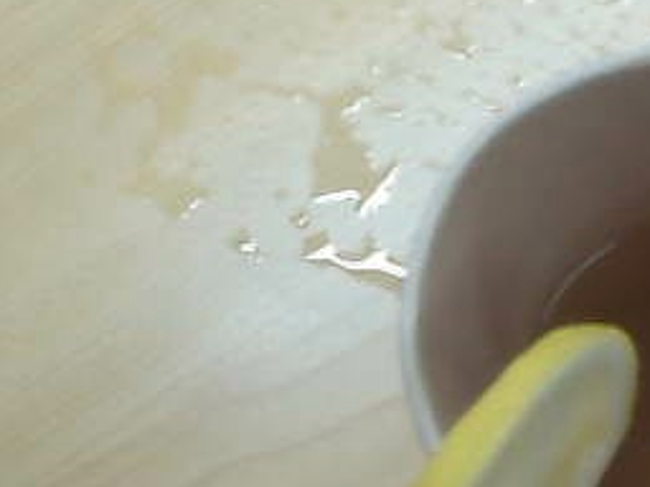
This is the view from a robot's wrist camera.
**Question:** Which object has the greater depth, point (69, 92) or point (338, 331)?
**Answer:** point (69, 92)

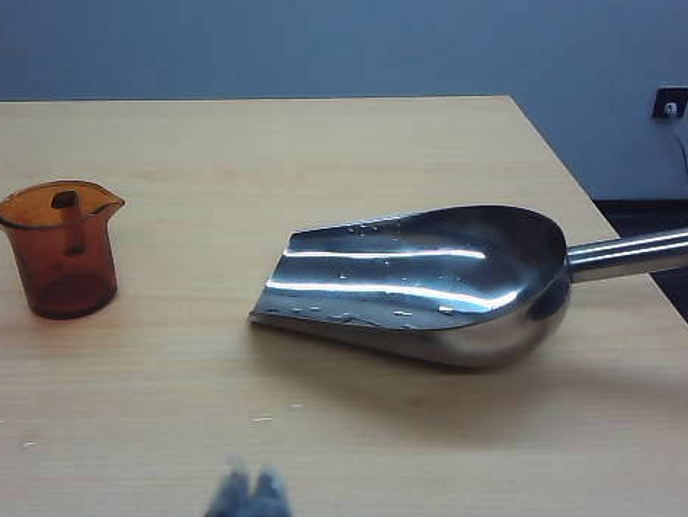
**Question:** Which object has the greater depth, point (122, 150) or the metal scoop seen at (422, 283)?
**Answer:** point (122, 150)

